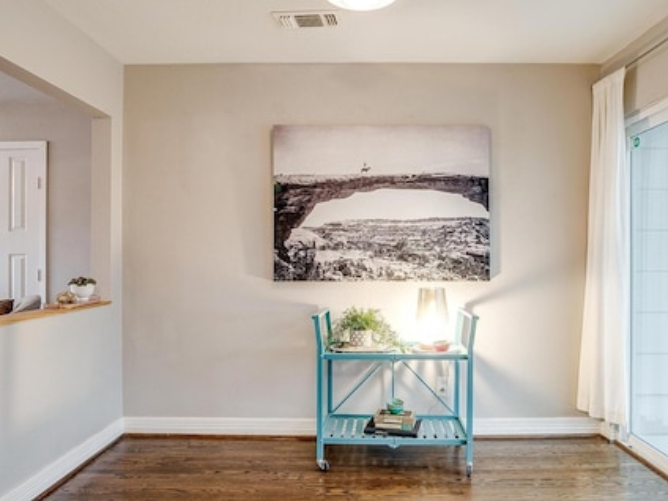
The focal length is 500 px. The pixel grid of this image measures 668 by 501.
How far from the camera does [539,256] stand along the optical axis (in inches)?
127

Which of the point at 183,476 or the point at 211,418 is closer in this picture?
the point at 183,476

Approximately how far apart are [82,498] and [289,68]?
2.71m

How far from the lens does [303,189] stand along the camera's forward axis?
10.7ft

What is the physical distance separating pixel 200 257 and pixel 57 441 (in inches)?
51.2

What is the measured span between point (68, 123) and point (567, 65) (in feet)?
12.3

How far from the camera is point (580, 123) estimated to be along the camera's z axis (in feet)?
10.6

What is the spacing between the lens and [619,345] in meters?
2.90

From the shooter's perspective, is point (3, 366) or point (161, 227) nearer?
point (3, 366)

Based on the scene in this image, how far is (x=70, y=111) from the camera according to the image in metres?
4.13

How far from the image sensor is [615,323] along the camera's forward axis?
292 centimetres

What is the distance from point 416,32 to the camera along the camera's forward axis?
283 cm

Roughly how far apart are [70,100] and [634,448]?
12.6ft

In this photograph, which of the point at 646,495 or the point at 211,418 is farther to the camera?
the point at 211,418

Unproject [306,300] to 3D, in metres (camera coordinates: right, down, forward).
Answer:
(-0.18, 0.33, 3.30)

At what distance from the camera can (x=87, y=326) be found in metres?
2.99

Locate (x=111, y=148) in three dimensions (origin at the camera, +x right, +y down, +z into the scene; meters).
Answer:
(-1.41, -0.64, 3.25)

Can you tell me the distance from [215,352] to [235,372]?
0.62 ft

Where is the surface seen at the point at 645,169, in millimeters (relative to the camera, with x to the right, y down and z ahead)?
(1854, -482, 2922)

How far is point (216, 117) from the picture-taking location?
3345mm

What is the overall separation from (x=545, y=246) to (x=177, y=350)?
8.25 feet
